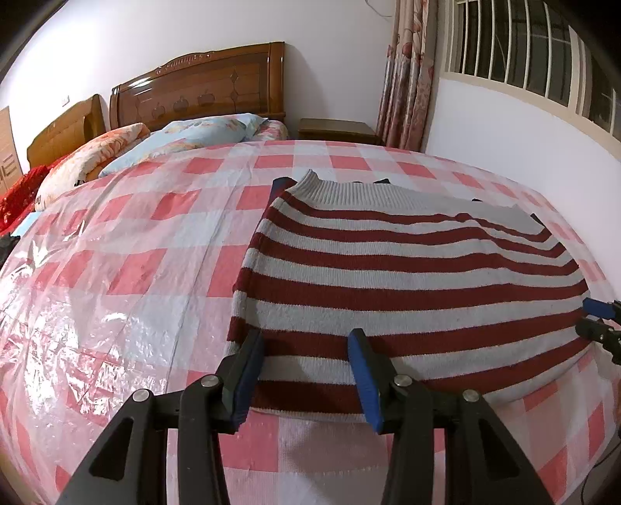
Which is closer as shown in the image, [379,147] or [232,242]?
[232,242]

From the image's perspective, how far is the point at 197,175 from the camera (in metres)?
0.314

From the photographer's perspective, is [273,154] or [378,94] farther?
[378,94]

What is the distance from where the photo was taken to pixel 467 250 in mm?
176

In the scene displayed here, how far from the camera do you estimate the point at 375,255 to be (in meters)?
0.174

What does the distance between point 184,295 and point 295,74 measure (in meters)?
1.727

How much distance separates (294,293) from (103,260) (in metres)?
0.223

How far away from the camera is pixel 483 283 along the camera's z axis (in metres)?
0.152

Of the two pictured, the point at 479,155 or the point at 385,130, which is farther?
the point at 385,130

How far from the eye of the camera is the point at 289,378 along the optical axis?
11.8 cm

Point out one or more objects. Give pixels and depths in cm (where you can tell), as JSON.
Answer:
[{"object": "wooden headboard", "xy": [202, 86], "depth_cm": 119.0}, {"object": "striped sweater", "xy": [408, 280], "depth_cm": 15.7}, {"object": "wall", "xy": [524, 124]}]

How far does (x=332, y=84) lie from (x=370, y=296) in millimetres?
1725

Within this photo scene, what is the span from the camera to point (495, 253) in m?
0.172

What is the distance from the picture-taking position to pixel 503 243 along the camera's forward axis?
191mm

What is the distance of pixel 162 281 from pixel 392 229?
204 millimetres

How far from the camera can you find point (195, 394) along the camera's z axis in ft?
0.220

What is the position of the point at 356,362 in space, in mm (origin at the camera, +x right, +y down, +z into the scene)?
(22, 42, 102)

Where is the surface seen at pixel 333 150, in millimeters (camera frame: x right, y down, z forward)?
(46, -208, 382)
